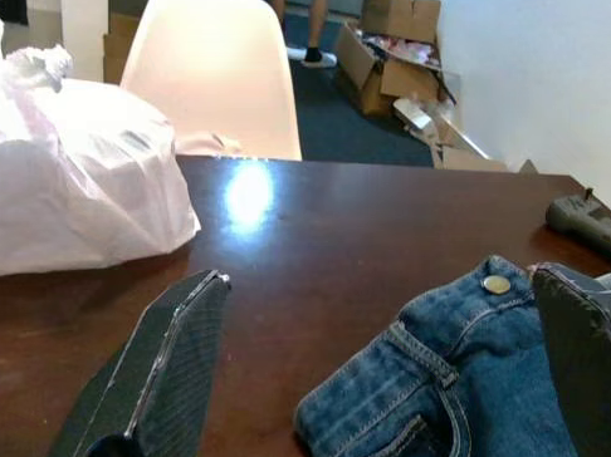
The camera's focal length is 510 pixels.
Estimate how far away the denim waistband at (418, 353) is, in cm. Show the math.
True span ≈ 18.5 cm
Opposite edges: (312, 451), (514, 266)
Apparent span = √((514 - 312)² + (451 - 266)²) = 274 px
Depth = focal length · true span / apparent span = 510 · 18.5 / 274 = 34.4 cm
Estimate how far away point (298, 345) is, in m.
0.407
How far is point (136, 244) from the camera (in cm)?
41.4
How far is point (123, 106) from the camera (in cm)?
39.7
